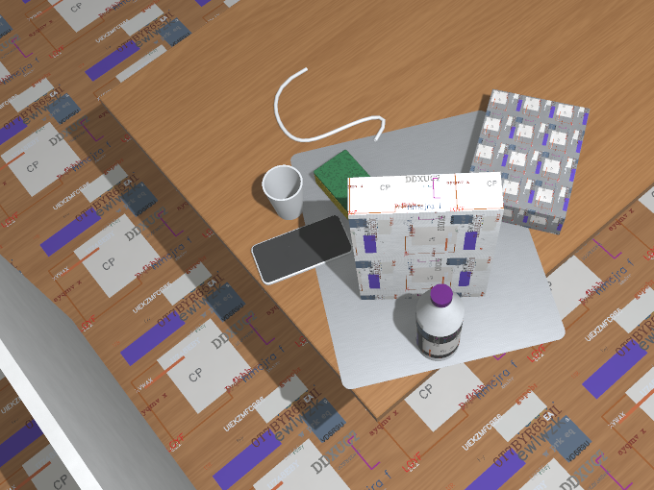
Input: which is deeper the bottle @ (439, 323) or the phone @ (301, 250)
Use a full sentence.
Output: Seen from the camera, of the bottle @ (439, 323) and the phone @ (301, 250) the further one is the phone.
Input: Which is farther out, the box @ (424, 232) or the point at (174, 267)? Use a full sentence.
Output: Seen from the camera, of the box @ (424, 232) and the point at (174, 267) the further one is the point at (174, 267).
Input: Depth check: which is nearer the camera, the point at (546, 123) or the point at (463, 307)? Use a full sentence.
Output: Of the point at (546, 123) and the point at (463, 307), the lower depth value goes to the point at (463, 307).
Input: hey which is further back, the point at (356, 172) or the point at (415, 252)
Use a full sentence.
Output: Checking the point at (356, 172) against the point at (415, 252), the farther from the camera turns out to be the point at (356, 172).
Input: what is distance between the box @ (424, 232) and the point at (463, 307)
Use a full sentence.
Output: Going straight from the box @ (424, 232) to the point at (463, 307) covers 0.13 m.
Input: Give me the direct distance from the bottle @ (439, 323) to the phone @ (301, 250). Use a full sentence.
Output: In the real scene, the bottle @ (439, 323) and the phone @ (301, 250) are separated by 0.32 m, point to point.
